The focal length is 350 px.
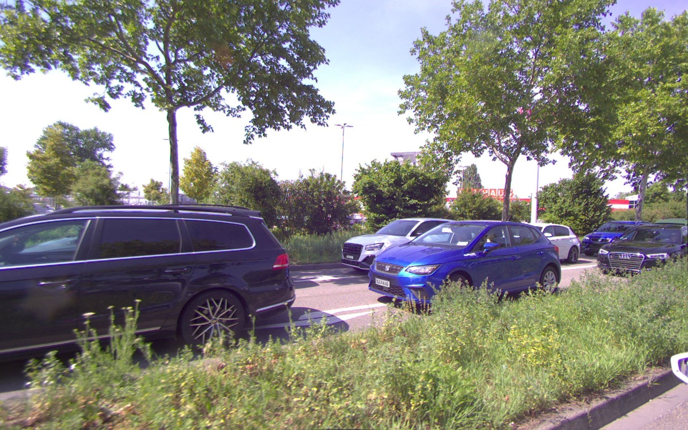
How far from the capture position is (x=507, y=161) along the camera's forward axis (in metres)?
17.5

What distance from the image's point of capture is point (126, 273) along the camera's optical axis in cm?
341

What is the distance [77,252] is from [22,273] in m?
0.40

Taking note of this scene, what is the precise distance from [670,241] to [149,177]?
48188 millimetres

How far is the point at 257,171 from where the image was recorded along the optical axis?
1731 centimetres

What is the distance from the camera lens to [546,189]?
1454 inches

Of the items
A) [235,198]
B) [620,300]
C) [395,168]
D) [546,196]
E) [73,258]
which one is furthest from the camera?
[546,196]

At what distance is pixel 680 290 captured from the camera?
18.8 ft

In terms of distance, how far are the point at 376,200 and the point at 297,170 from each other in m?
5.62

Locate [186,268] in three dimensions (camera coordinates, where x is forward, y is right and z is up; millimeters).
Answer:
(3572, -1617, -496)

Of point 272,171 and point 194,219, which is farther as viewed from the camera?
point 272,171

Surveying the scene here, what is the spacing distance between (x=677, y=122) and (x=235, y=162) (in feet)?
80.8

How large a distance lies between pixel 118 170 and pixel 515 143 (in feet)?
60.3

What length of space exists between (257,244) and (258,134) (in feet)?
27.4

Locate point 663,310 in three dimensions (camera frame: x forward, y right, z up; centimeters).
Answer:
(430, 386, -108)

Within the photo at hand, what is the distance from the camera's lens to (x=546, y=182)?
125ft

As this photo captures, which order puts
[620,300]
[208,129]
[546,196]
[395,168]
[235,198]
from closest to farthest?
[620,300]
[208,129]
[235,198]
[395,168]
[546,196]

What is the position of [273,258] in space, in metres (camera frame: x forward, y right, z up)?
(4.11, -0.85, -0.46)

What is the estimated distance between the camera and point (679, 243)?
9774 millimetres

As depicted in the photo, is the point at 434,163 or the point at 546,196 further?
the point at 546,196

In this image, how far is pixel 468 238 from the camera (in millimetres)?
5937

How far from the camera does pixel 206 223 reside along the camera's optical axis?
4.07 meters

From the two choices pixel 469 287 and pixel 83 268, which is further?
pixel 469 287
